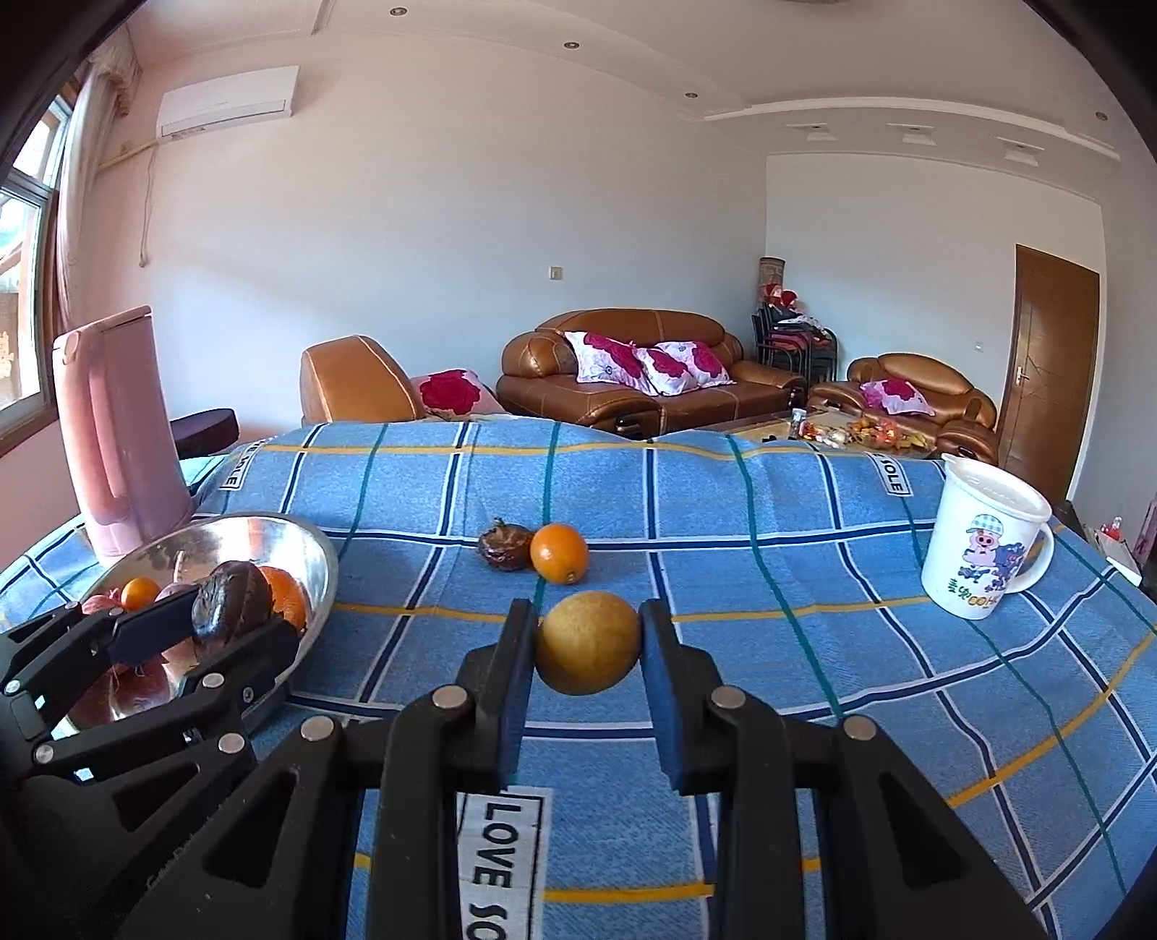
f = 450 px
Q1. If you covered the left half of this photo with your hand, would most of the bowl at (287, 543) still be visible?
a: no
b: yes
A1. a

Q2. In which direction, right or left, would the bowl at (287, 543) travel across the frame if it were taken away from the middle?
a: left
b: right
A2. a

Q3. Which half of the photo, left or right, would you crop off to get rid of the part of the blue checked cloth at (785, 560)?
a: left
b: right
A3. b

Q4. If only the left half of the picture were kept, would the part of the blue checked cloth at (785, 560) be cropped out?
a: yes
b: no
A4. a

